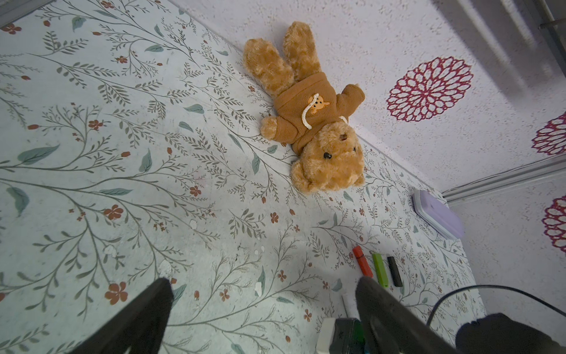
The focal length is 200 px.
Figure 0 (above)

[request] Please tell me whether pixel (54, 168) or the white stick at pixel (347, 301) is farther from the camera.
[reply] The white stick at pixel (347, 301)
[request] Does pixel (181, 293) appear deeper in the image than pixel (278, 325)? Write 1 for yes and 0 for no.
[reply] 0
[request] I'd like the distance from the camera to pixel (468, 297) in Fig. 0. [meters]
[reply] 0.527 m
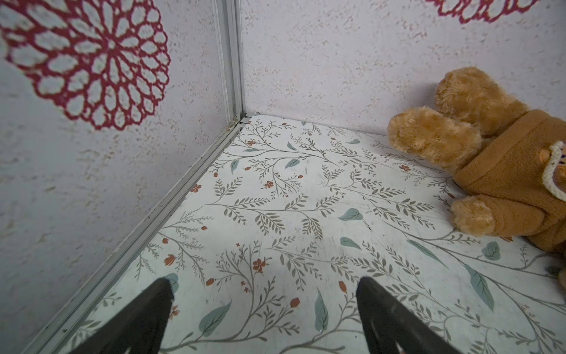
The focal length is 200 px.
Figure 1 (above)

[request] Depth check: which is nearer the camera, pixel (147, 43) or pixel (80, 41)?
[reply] Pixel (80, 41)
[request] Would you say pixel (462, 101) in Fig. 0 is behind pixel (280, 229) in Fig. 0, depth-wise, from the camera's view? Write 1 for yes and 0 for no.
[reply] 1
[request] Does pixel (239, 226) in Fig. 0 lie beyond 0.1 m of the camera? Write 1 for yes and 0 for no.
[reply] 1
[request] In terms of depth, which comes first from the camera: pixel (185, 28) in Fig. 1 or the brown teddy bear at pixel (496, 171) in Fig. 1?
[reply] The brown teddy bear at pixel (496, 171) in Fig. 1
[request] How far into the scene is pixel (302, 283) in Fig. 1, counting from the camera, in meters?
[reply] 0.198 m
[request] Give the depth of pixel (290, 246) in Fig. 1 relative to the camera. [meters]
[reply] 0.226 m
